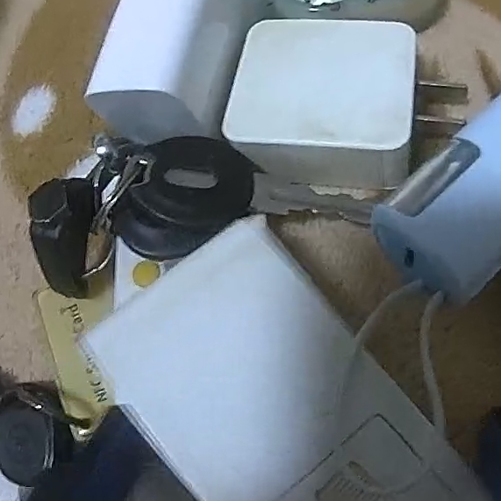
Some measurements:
the white block at <323, 94>_width: 2 inches.
